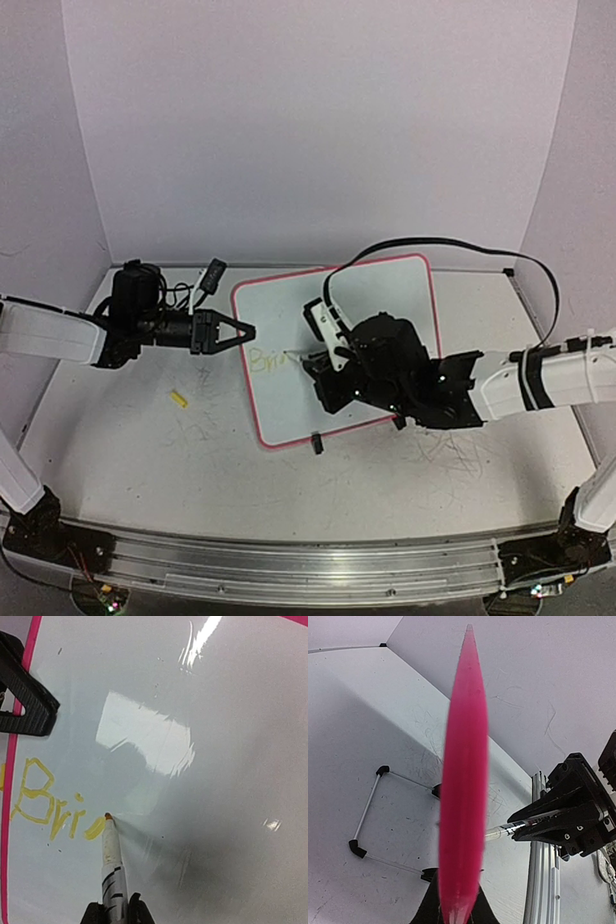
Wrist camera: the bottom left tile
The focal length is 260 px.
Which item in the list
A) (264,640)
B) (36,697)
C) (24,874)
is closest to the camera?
(264,640)

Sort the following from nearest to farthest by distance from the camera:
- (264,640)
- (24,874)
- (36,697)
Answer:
(264,640) < (36,697) < (24,874)

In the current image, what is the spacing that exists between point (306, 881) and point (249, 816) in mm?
51

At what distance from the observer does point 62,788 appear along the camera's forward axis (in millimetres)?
136

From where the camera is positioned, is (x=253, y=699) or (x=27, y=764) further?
(x=27, y=764)

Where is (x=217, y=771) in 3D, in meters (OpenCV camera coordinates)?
(0.029, 0.001, 0.117)

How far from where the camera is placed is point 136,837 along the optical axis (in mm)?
132

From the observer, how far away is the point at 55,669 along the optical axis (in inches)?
4.84

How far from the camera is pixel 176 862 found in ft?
0.424

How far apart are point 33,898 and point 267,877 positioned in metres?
0.153

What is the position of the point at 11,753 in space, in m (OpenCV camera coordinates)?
(-0.083, -0.011, 0.139)

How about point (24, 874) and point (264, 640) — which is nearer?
point (264, 640)

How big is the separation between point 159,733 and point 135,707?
17mm

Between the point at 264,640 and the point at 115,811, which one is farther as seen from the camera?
the point at 115,811

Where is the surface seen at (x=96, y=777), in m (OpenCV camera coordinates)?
(-0.029, 0.004, 0.130)

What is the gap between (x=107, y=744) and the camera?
0.412 ft

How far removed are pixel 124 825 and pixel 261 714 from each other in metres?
0.085

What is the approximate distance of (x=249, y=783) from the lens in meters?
0.115

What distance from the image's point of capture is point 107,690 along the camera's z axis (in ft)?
0.395

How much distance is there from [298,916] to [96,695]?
16.1cm

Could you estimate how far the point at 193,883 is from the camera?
129mm

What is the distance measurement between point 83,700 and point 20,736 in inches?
1.79

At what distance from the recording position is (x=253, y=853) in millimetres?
120
